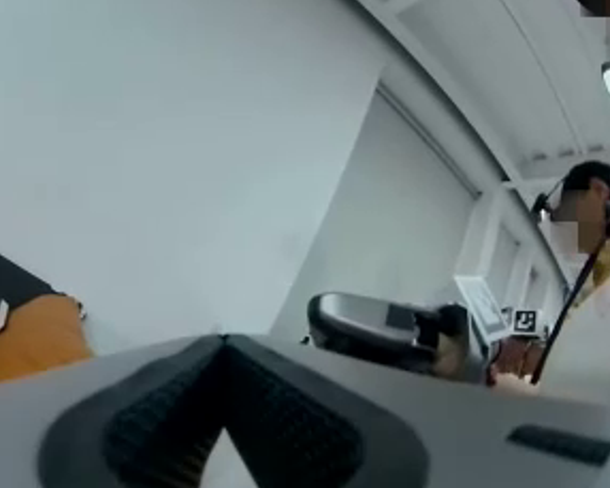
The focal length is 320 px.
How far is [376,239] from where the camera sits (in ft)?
6.500

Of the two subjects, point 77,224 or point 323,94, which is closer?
point 77,224

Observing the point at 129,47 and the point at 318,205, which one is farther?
the point at 318,205

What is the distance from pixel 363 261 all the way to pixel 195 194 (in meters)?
1.101

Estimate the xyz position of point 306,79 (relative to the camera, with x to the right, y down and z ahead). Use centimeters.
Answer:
(3.3, -79.3, 145.2)

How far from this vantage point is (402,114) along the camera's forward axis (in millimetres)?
2088

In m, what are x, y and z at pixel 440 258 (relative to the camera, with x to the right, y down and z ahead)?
(0.990, 0.125, 2.404)

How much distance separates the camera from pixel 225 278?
1280mm

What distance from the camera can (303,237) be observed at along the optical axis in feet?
4.878

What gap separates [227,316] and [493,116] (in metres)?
2.275

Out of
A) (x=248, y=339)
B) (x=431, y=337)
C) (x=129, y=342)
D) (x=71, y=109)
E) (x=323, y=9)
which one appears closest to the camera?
(x=248, y=339)

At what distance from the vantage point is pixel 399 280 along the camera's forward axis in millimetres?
2134

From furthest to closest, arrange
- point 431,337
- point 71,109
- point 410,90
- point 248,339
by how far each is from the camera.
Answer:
point 410,90 > point 71,109 > point 431,337 > point 248,339

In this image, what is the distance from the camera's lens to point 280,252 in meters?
1.421

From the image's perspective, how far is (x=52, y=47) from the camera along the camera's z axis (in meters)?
0.800

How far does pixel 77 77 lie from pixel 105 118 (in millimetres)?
198

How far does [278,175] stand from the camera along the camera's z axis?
4.570ft

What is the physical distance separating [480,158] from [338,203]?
141.3cm

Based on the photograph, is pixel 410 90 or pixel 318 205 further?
pixel 410 90

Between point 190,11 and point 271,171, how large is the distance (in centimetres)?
81.1

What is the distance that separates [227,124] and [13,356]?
3.619 feet

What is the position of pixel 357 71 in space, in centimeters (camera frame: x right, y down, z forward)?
(32.5, -93.4, 164.5)

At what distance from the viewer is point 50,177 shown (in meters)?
0.867
